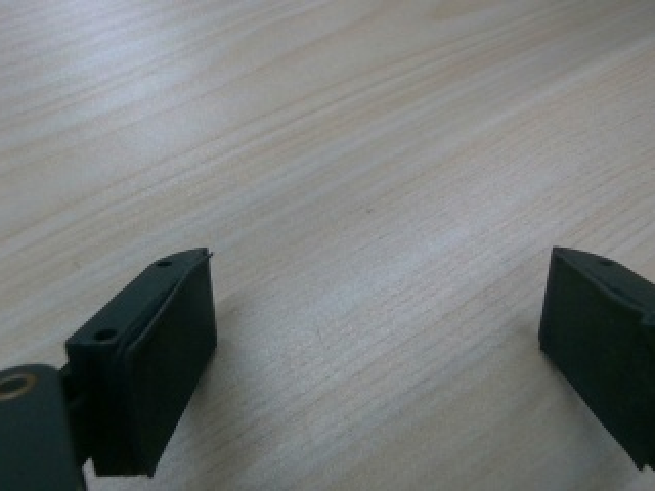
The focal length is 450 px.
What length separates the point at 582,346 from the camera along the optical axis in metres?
0.079

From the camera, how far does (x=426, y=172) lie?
0.131 m

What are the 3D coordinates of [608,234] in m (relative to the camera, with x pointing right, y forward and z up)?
(0.079, 0.120, 0.003)

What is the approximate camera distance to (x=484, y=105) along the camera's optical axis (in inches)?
5.66

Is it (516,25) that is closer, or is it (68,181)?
(68,181)

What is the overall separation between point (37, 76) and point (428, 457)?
16.7 cm

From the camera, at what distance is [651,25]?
16.3 cm

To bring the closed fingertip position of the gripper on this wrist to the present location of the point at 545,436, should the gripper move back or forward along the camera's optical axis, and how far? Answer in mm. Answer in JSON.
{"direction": "back", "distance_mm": 17}

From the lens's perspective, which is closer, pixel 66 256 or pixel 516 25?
pixel 66 256

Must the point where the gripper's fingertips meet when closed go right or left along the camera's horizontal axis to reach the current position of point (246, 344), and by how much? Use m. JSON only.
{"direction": "left", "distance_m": 0.034}

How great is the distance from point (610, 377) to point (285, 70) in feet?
0.427

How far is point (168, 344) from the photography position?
70mm

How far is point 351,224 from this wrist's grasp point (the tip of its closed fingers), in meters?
0.018

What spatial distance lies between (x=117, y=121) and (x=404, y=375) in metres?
0.115

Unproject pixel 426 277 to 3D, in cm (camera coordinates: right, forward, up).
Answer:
(2.6, 11.4, -0.8)

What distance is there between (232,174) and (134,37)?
74mm

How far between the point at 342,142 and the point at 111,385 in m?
0.098

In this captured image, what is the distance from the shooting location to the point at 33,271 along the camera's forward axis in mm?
117

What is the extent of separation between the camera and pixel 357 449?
9.5 centimetres

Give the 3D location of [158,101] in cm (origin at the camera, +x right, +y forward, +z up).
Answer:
(-5.5, 14.6, 4.7)

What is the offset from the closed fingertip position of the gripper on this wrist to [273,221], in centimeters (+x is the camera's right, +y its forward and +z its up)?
(-2.9, 1.0, 1.4)

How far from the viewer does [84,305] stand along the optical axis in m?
0.112

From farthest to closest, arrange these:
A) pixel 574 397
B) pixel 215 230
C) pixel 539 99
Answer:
1. pixel 539 99
2. pixel 215 230
3. pixel 574 397

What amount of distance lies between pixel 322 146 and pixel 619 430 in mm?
102

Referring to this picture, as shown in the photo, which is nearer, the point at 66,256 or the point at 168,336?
the point at 168,336

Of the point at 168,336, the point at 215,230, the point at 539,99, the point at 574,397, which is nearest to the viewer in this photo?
the point at 168,336

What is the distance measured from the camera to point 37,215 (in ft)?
0.410
